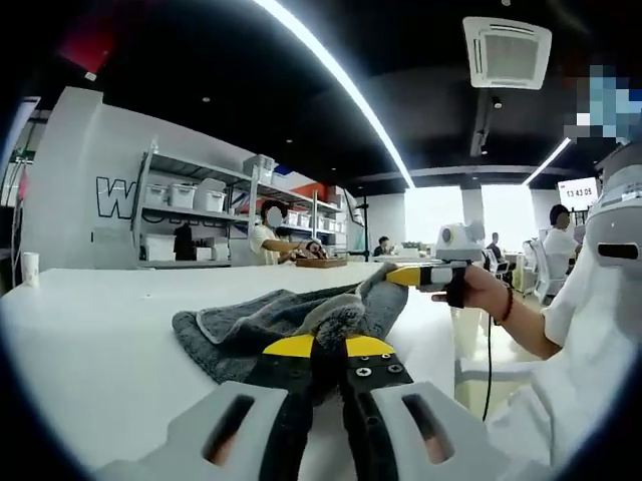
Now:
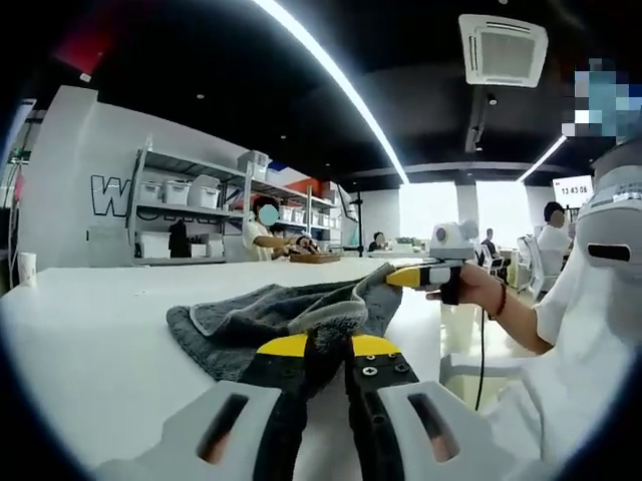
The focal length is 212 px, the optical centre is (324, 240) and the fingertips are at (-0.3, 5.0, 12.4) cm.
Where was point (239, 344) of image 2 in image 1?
[249, 352]
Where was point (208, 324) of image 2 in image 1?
[215, 330]
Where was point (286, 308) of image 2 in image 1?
[293, 314]
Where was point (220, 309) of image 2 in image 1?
[227, 314]
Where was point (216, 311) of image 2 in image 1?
[223, 316]
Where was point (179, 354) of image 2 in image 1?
[185, 360]
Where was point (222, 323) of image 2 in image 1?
[231, 330]
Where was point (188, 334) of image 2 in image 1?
[194, 340]
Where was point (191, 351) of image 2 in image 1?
[198, 358]
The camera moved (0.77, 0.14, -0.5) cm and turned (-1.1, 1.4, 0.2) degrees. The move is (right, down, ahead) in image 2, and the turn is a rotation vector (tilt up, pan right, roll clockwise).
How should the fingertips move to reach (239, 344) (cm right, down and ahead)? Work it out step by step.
Same point in image 1: (249, 352)
Lens distortion: too large to triangulate
Estimated depth: about 20.2 cm
Right of the camera: about -9.5 cm
Down from the camera: about 11.6 cm
From the fingertips = (right, down, depth) - fingertips = (-9.5, 11.6, 20.2) - (-0.3, 5.0, 12.4) = (-9.2, 6.6, 7.8) cm
Between the fingers? no
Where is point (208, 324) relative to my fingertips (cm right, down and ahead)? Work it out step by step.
Same point in image 1: (215, 330)
Lens distortion: too large to triangulate
Estimated depth: about 23.4 cm
Right of the camera: about -15.4 cm
Down from the camera: about 11.1 cm
From the fingertips = (right, down, depth) - fingertips = (-15.4, 11.1, 23.4) - (-0.3, 5.0, 12.4) = (-15.1, 6.1, 11.0) cm
Between the fingers? no
